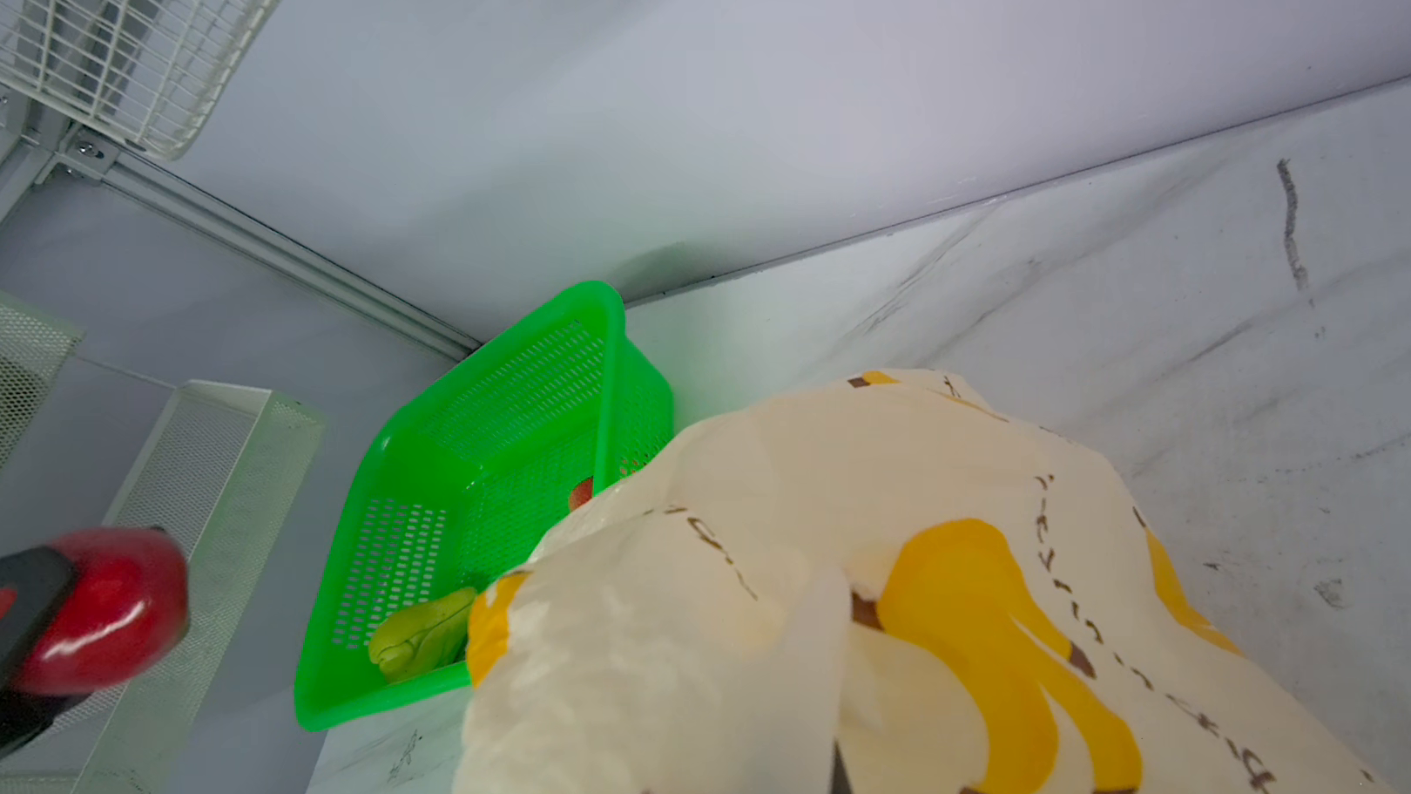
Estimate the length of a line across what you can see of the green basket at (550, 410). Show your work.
Actual size ≈ 40.2 cm
Edge pixels: (297, 712), (624, 314)
Apparent size = √((624 - 297)² + (712 - 314)²) = 515 px
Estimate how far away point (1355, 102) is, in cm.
28.3
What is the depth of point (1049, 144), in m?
0.36
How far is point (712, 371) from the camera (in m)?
0.48
